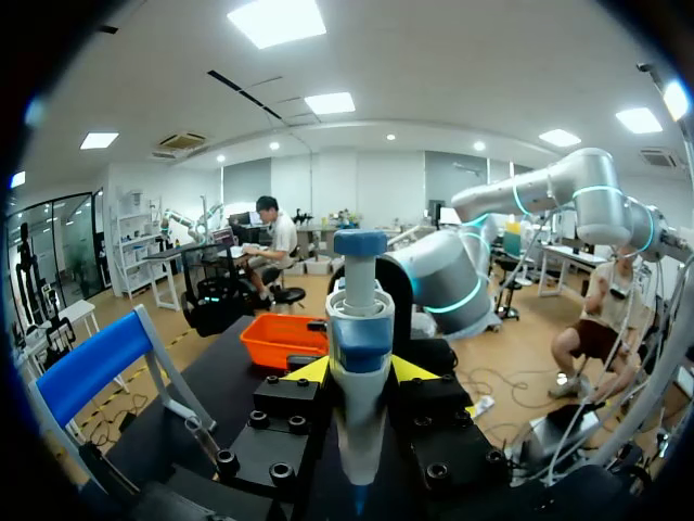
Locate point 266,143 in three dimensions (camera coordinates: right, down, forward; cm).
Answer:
(-184.2, -256.3, 386.2)

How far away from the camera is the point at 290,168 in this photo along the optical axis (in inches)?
200.28

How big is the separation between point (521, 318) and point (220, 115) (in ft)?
15.462

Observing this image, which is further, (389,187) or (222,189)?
(222,189)

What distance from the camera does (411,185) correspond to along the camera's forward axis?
489.3cm

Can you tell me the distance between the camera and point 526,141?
2.888m

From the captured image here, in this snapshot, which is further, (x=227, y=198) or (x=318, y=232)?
(x=227, y=198)

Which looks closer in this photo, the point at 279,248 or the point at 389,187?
the point at 279,248

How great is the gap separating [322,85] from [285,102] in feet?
2.145

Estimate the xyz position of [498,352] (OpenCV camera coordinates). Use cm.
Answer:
(124.1, 71.6, 167.2)

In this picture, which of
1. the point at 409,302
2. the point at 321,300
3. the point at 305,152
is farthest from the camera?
the point at 305,152

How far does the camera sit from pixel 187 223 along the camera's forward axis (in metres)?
2.152

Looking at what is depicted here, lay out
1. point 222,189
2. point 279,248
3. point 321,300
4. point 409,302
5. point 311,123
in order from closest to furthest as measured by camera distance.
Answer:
point 409,302 < point 279,248 < point 321,300 < point 311,123 < point 222,189

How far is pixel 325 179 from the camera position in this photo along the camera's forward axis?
16.318ft

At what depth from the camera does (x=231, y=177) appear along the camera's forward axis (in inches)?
208.61

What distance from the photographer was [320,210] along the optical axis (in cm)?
516.6

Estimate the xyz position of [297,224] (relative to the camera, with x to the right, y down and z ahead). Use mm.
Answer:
(-1273, -996, 4702)

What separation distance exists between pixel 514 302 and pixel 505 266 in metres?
0.758

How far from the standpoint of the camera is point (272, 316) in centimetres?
64.8

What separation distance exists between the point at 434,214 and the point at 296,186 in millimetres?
3303

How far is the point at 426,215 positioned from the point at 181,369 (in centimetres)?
522.7

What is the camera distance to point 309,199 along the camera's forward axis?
5255 millimetres

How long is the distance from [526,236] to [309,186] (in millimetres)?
4753
